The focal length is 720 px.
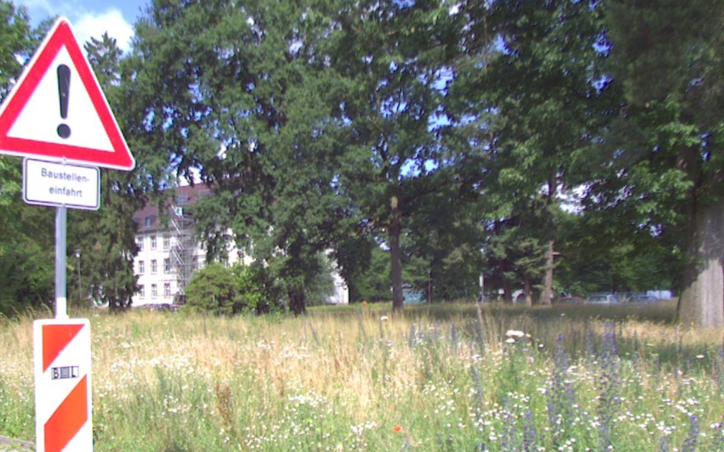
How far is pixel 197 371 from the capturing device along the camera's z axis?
6408 mm

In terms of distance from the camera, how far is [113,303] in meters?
60.6

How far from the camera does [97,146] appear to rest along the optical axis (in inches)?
149

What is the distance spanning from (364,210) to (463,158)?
1094 cm

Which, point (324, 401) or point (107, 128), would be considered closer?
point (107, 128)

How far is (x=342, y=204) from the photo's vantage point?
3673cm

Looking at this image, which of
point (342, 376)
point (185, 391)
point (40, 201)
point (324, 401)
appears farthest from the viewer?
point (40, 201)

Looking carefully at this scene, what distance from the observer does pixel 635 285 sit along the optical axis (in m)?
83.5

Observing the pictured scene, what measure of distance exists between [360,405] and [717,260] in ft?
65.7

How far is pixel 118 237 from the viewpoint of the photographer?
59886mm

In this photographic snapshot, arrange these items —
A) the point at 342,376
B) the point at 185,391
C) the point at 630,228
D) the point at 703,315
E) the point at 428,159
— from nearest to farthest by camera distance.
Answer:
the point at 185,391 → the point at 342,376 → the point at 703,315 → the point at 630,228 → the point at 428,159

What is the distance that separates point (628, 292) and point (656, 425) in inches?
3111

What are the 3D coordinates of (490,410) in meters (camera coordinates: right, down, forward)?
(1.29, 1.82, 7.29)

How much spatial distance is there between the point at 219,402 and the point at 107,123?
154 inches

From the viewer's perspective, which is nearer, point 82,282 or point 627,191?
point 627,191

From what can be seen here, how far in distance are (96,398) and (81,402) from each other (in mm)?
454

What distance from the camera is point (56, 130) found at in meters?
3.63

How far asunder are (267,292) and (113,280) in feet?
69.6

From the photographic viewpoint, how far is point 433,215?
38134 mm

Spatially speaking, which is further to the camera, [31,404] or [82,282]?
[82,282]

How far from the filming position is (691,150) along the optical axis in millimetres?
24857

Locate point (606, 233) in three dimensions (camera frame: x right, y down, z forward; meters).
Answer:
(7.60, 0.30, 23.70)

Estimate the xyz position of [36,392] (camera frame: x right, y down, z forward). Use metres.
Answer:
(-3.45, 1.71, 7.17)
